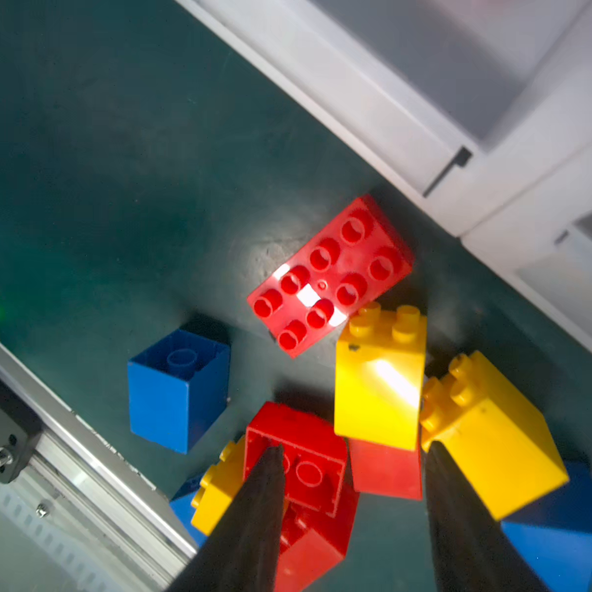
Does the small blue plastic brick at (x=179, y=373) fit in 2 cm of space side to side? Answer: no
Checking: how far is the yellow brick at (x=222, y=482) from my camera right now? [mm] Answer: 162 mm
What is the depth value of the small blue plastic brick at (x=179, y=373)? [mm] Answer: 152 mm
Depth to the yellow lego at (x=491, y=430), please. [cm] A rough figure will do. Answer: 12 cm
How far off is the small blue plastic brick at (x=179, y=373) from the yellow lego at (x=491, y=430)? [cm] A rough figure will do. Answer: 13 cm
